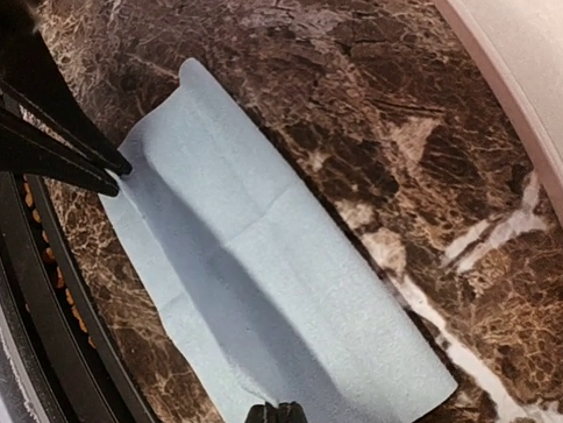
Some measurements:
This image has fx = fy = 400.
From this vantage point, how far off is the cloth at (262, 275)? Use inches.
about 4.7 in
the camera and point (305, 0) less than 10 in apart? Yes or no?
yes
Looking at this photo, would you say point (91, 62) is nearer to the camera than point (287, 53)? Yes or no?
no
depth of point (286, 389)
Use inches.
about 4.4 in
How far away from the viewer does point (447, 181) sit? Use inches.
about 4.2 in
